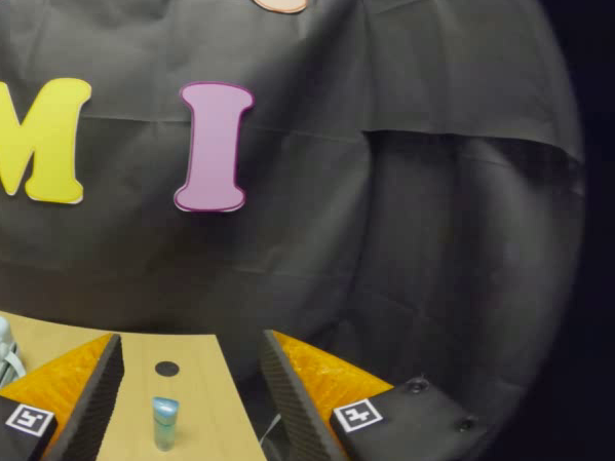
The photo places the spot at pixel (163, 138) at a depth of 0.678 m.
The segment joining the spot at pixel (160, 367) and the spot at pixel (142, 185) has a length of 0.482 m.
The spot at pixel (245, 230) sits 0.825 m from the camera.
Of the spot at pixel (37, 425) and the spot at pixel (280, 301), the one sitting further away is the spot at pixel (280, 301).
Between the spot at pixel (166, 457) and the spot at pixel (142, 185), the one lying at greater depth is the spot at pixel (142, 185).
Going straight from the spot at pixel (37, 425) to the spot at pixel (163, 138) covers 0.739 m.
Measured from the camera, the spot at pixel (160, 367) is 0.660 m away.
